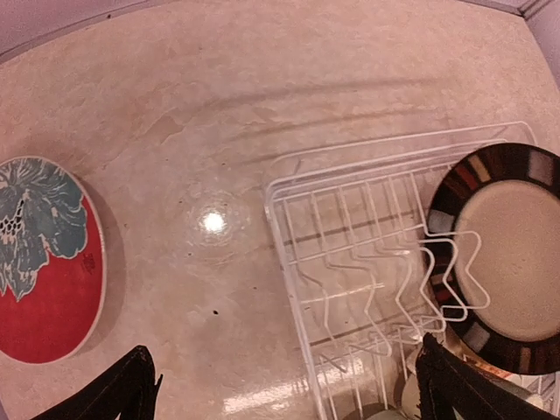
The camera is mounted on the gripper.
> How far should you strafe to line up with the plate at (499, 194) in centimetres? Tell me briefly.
Maybe 20.0 cm right.
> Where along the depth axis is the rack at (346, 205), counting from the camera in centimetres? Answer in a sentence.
It's about 33.3 cm away.
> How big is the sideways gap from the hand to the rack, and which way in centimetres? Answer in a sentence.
My estimate is 7.2 cm right.
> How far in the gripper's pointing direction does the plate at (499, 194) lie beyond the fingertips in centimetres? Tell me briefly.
The plate at (499, 194): 15.4 cm.
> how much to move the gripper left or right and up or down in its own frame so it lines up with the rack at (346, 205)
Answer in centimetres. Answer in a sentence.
It's 7.2 cm right and 5.4 cm down.
